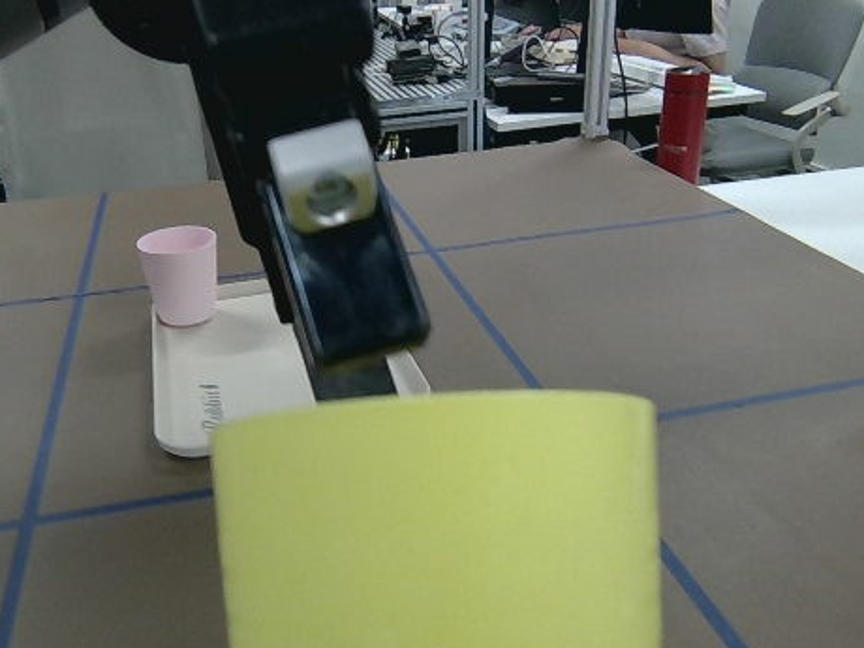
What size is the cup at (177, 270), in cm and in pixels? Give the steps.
Actual size ≈ 10.5 cm
Endpoints: (177, 226), (177, 325)
Size in pixels = 325 − 226 = 99 px
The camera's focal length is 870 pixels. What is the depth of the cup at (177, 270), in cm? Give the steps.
Distance = focal length × actual size / size in pixels = 870 × 10.5 / 99 = 92.3 cm
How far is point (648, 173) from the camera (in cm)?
124.7
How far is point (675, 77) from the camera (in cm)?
126.6
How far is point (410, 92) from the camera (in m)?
2.044
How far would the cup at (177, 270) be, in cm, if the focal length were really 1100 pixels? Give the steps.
Distance = focal length × actual size / size in pixels = 1100 × 10.5 / 99 = 116.7 cm
